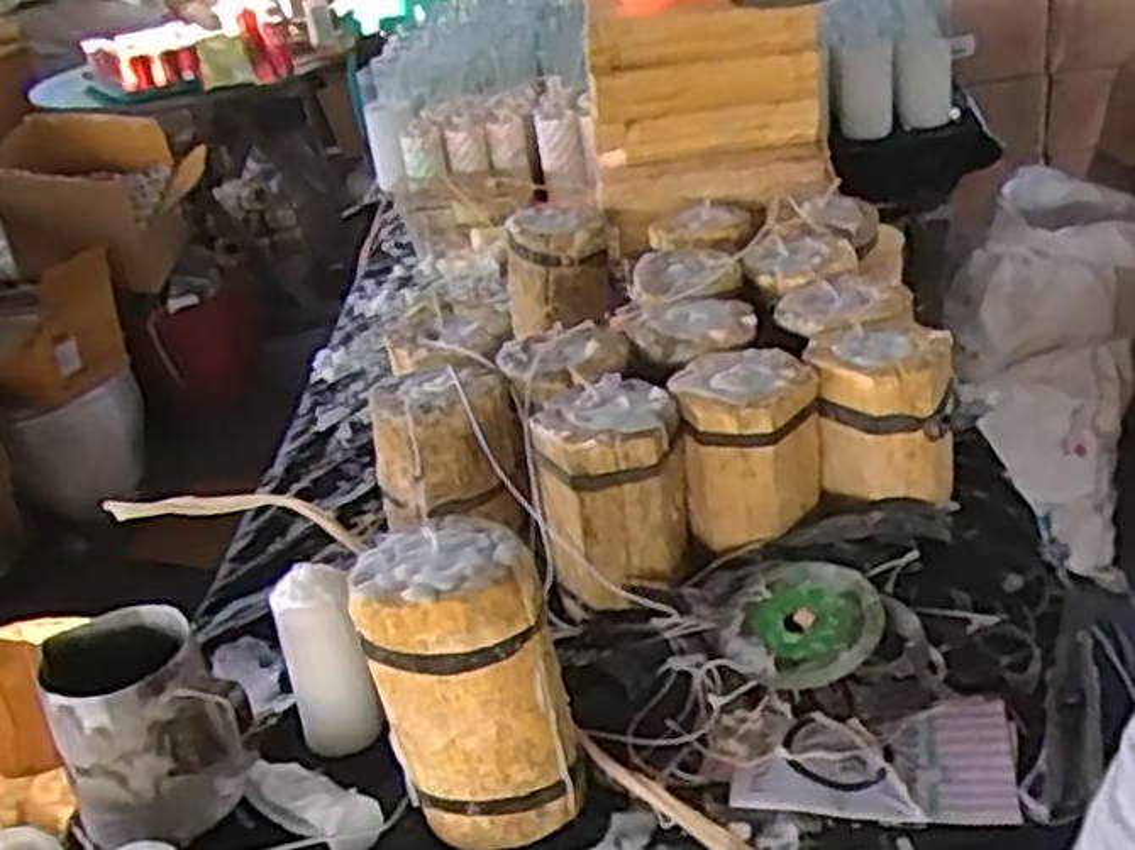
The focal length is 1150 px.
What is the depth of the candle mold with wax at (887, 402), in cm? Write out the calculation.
Endpoints: (878, 324), (878, 500)
Real size ≈ 11.9 cm
Size in pixels = 500 − 324 = 176 px
Depth = focal length × real size ÷ size in pixels = 1150 × 11.9 ÷ 176 = 77.8 cm
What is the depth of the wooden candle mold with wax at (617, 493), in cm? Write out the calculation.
Endpoints: (589, 384), (628, 608)
Real size ≈ 14.6 cm
Size in pixels = √((628 − 589)² + (608 − 384)²) = 227 px
Depth = focal length × real size ÷ size in pixels = 1150 × 14.6 ÷ 227 = 74.0 cm
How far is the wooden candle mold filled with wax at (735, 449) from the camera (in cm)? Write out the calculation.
Endpoints: (744, 348), (744, 546)
Real size ≈ 13.1 cm
Size in pixels = 546 − 348 = 198 px
Depth = focal length × real size ÷ size in pixels = 1150 × 13.1 ÷ 198 = 76.1 cm
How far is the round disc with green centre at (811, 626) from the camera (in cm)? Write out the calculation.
Endpoints: (716, 632), (885, 631)
Real size ≈ 10.0 cm
Size in pixels = √((885 − 716)² + (632 − 631)²) = 169 px
Depth = focal length × real size ÷ size in pixels = 1150 × 10.0 ÷ 169 = 68.0 cm
